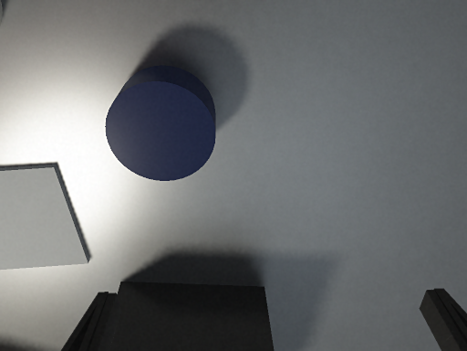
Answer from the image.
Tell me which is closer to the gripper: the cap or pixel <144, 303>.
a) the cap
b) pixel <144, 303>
a
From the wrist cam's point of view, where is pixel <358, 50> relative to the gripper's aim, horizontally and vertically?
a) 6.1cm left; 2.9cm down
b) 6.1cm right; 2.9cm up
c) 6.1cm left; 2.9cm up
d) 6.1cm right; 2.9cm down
b
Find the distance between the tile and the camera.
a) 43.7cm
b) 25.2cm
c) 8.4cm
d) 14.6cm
b
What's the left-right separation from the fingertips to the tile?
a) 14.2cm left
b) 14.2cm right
a
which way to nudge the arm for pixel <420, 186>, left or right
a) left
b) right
b
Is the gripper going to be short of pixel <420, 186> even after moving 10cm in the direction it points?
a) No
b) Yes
b
